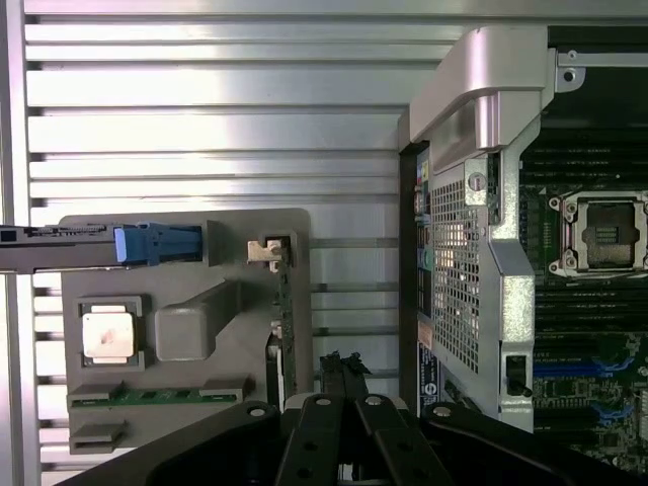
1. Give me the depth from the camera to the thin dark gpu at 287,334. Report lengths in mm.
About 290 millimetres
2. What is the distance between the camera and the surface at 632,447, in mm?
About 348 millimetres
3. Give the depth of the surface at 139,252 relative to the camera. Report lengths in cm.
About 19.9 centimetres
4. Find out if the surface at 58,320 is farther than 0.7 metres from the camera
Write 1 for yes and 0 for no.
0
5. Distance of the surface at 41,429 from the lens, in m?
About 0.358 metres
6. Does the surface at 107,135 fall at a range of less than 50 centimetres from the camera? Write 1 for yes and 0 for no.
1
